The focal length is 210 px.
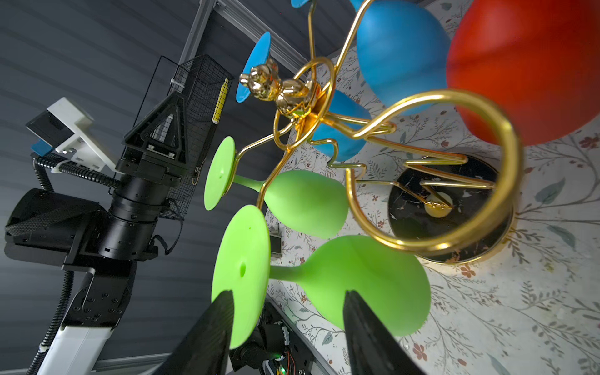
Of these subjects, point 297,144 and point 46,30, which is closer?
point 297,144

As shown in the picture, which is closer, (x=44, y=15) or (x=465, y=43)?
(x=465, y=43)

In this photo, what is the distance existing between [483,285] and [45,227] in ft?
1.68

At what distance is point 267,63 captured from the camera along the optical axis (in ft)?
0.44

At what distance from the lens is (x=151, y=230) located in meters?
0.28

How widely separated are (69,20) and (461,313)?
904 mm

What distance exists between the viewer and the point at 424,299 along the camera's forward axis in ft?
0.57

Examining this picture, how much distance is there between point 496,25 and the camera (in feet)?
0.38

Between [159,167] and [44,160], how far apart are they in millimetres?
117

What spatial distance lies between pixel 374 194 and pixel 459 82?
0.944 feet

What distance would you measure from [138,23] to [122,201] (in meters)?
0.54

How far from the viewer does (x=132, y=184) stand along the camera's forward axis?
25.6 cm

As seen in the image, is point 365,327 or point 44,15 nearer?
point 365,327

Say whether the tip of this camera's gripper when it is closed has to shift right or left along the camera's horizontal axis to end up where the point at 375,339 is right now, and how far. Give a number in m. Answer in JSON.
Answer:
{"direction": "right", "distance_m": 0.028}

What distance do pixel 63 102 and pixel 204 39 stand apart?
0.52 metres

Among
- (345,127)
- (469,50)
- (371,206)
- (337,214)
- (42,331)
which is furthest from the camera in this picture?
(42,331)

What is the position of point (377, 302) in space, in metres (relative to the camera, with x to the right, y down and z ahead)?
(0.066, 0.083, 0.156)

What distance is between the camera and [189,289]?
0.67 meters

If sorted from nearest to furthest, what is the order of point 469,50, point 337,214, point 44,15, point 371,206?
point 469,50
point 337,214
point 371,206
point 44,15

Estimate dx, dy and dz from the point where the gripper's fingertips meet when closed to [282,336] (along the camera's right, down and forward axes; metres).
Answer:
(-0.013, 0.272, 0.378)

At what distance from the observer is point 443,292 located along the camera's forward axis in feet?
0.95

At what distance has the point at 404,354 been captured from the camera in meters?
0.06

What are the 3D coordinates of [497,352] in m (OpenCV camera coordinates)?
(0.235, 0.179, 0.237)

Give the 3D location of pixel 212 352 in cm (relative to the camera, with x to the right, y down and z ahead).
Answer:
(-2.6, 5.4, 7.2)

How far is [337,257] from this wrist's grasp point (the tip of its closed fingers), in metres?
0.08

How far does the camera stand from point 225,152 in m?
0.23

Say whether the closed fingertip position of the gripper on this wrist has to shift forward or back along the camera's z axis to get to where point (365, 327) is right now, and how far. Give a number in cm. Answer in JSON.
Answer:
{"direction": "back", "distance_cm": 2.3}
